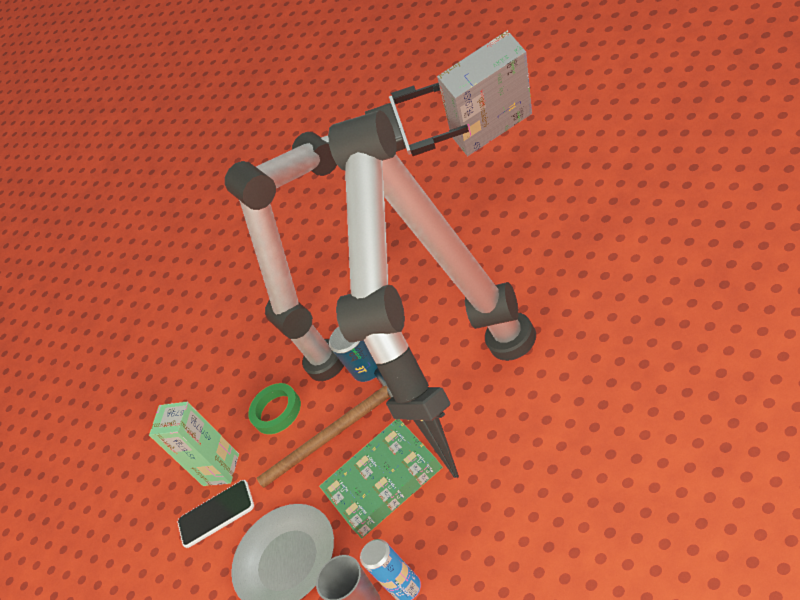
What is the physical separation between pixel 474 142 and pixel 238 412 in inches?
29.10

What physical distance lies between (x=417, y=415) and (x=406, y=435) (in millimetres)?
423

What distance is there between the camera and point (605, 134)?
251.7cm

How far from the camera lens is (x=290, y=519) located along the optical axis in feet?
7.270

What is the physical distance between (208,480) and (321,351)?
1.114ft

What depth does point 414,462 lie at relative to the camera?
2.144 meters

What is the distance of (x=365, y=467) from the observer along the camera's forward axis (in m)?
2.185

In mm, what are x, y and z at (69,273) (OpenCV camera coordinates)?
(-849, -68, 3052)

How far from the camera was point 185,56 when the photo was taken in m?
3.494

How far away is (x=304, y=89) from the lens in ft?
10.220

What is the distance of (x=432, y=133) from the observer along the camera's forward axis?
9.088 feet

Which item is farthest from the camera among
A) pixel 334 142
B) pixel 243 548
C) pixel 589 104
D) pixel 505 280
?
pixel 589 104

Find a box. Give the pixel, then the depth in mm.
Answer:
[487, 92], 2268 mm

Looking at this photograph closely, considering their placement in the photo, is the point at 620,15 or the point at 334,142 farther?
the point at 620,15

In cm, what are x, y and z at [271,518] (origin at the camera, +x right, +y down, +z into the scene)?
(-24.1, 41.0, 222.8)

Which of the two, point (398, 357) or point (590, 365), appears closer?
point (398, 357)

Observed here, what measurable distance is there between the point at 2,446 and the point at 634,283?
4.893ft

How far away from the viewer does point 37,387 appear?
281.4 cm
